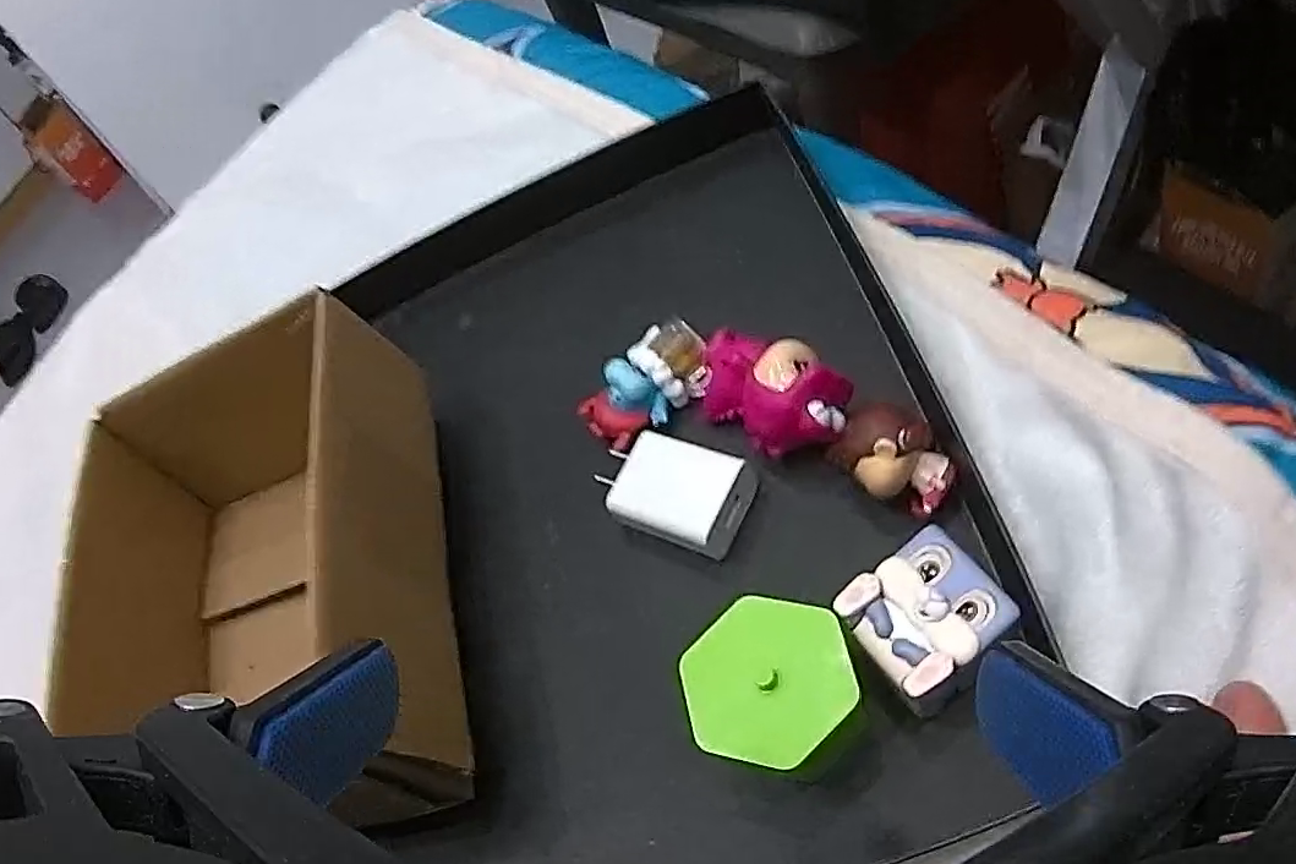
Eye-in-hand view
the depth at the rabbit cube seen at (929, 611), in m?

The rabbit cube seen at (929, 611) sits about 0.274 metres away.

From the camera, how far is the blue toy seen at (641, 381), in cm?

I'd estimate 37.7 centimetres.

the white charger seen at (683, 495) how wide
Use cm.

Roughly 5.3 centimetres.

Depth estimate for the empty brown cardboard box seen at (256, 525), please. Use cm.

42.8 centimetres.

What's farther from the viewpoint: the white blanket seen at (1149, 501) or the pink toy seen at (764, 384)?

The pink toy is deeper.

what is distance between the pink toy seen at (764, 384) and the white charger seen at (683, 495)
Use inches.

Somewhere around 2.0 inches.

